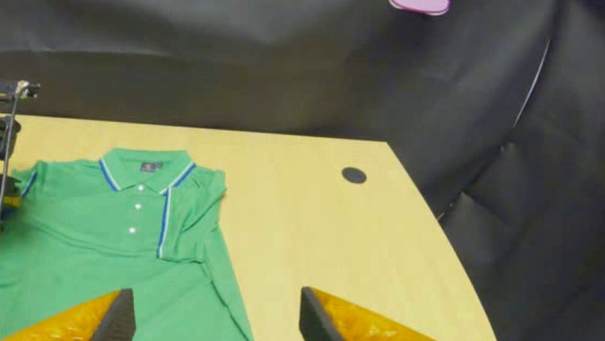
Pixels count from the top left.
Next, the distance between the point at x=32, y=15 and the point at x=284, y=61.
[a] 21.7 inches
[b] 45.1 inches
[a] 21.7 inches
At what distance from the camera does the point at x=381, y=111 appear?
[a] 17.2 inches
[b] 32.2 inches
[b] 32.2 inches
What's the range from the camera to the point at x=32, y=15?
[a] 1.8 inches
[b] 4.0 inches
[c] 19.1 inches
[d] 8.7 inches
[c] 19.1 inches
